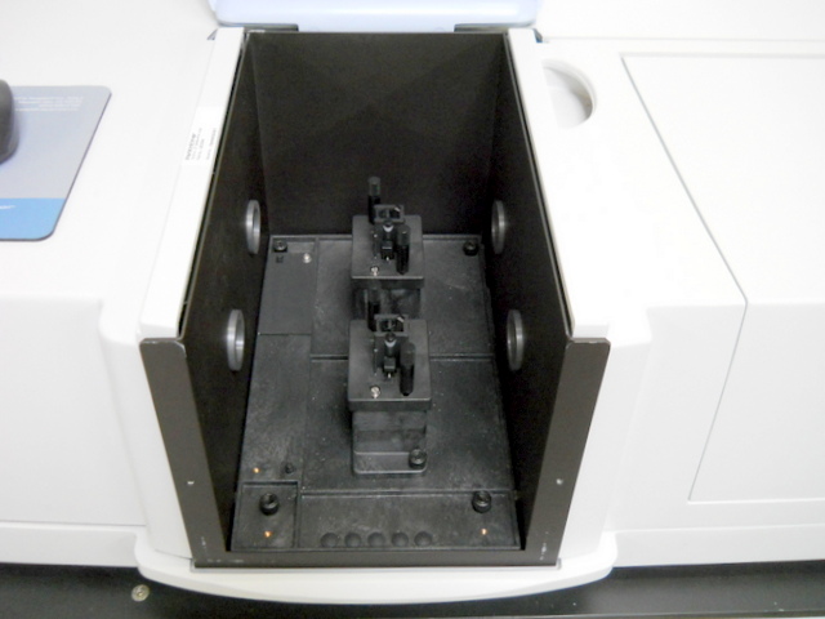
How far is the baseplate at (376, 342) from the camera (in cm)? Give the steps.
Edges: (374, 177), (374, 551)
True size ~ 27.7 cm
Apparent size = 551 - 177 = 374 px
Focal length ~ 880 px
Depth = focal length * true size / apparent size = 880 * 27.7 / 374 = 65.2 cm
